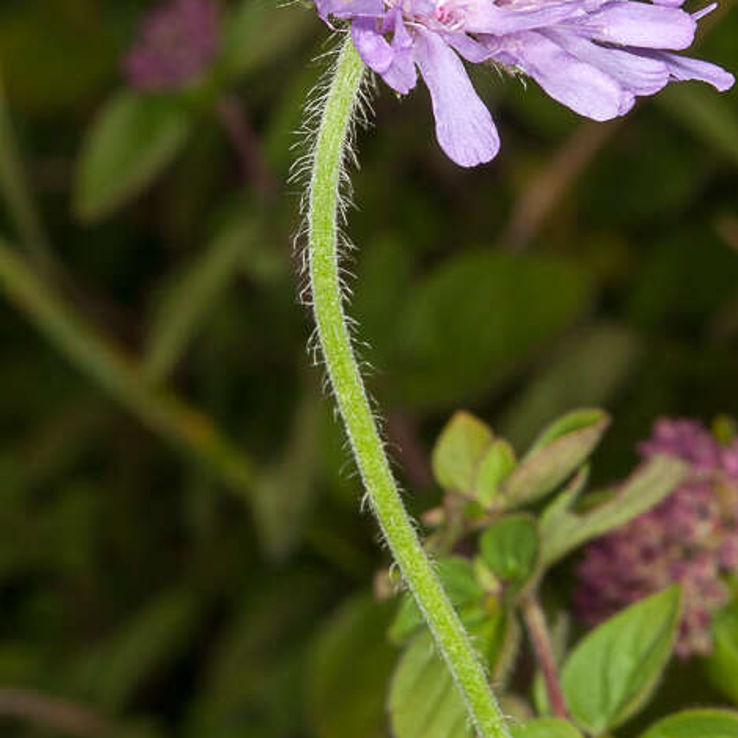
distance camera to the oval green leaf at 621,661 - 128 millimetres.
